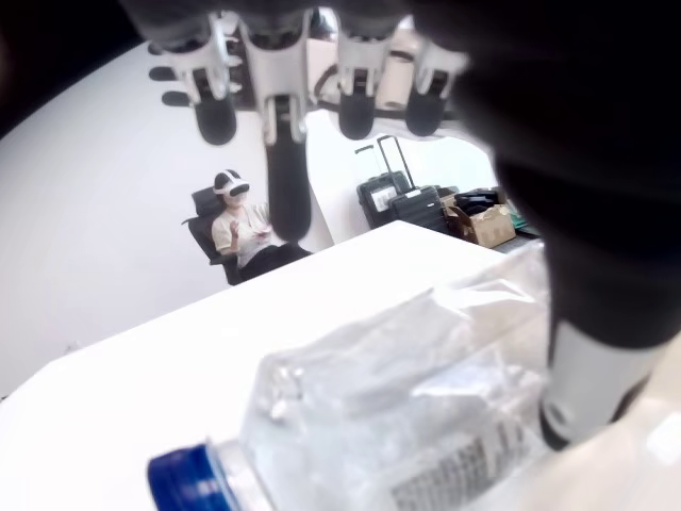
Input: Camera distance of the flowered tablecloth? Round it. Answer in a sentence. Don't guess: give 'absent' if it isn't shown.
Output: absent
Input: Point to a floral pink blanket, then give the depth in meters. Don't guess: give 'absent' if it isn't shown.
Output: absent
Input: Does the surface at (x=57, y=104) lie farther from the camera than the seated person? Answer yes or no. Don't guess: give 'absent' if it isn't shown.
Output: yes
